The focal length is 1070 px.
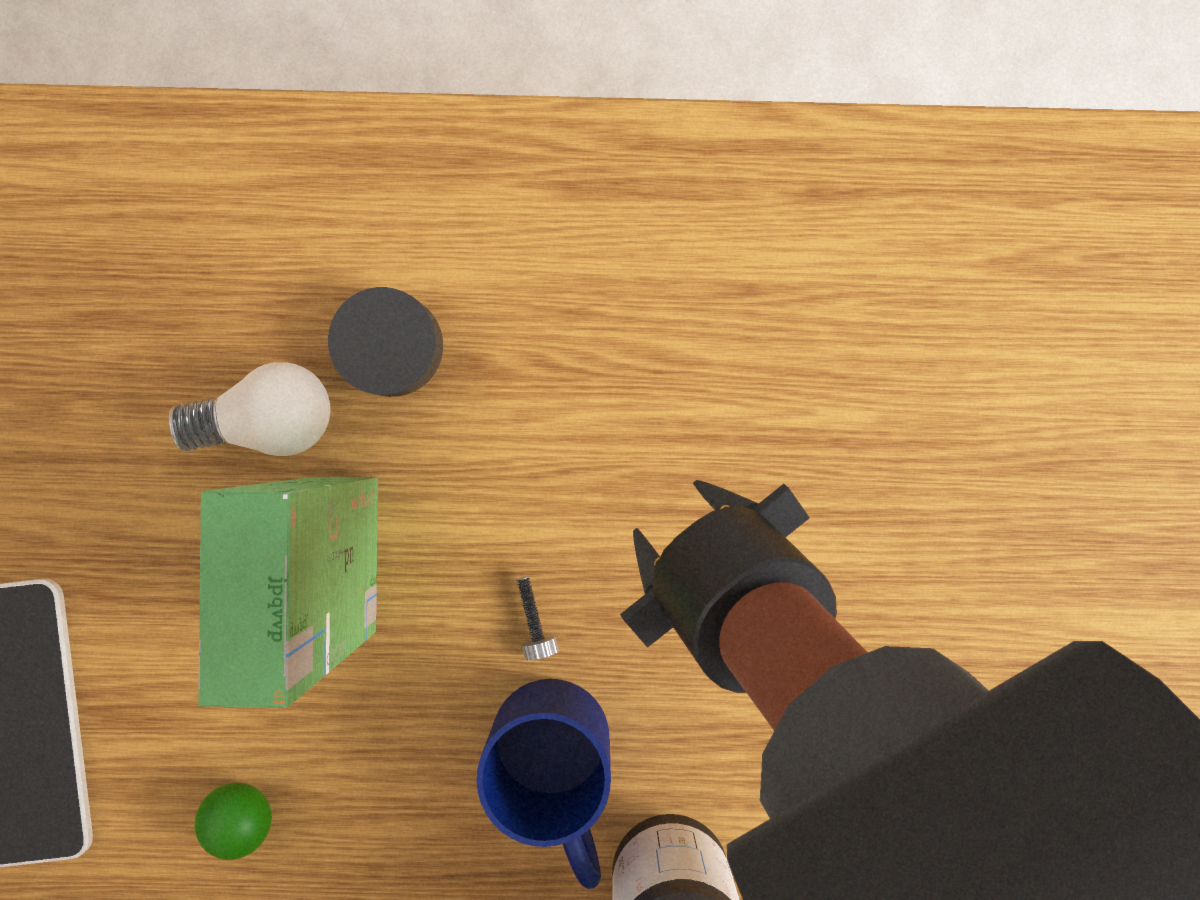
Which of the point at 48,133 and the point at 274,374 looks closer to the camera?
the point at 274,374

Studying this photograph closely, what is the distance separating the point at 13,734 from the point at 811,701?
1.599ft

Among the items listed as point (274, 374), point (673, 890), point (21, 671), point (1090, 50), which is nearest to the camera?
point (673, 890)

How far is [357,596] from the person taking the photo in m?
0.55

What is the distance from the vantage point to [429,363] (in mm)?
570

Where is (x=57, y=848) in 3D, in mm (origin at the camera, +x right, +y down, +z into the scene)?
(-301, 221, 593)

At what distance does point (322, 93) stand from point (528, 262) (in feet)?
0.49

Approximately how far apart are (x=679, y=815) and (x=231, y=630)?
290 millimetres

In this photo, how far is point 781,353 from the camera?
23.56 inches

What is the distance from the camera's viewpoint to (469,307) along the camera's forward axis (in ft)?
1.96

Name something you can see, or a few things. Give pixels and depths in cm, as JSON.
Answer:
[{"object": "cap", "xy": [385, 342], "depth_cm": 57.0}, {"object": "box", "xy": [284, 586], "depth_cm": 42.8}]

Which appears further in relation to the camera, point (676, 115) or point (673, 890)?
point (676, 115)

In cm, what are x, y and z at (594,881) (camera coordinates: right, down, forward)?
(-0.3, 21.9, 54.2)

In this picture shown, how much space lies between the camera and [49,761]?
592 mm

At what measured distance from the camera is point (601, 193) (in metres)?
0.60

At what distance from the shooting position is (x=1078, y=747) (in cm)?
24.0

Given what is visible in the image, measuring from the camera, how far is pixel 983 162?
597 millimetres

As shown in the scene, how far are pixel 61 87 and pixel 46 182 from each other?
5.4cm
